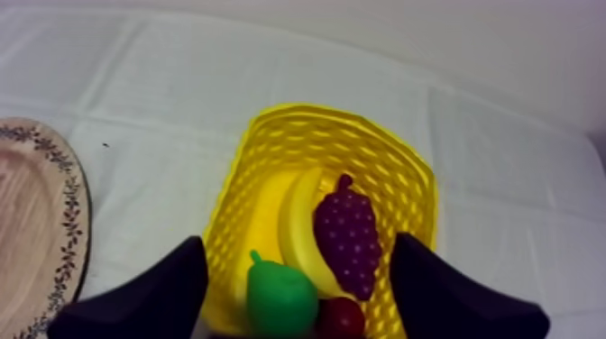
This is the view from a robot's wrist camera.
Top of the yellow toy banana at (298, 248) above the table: 3.6 cm
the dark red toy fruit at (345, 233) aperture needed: 5.9 cm
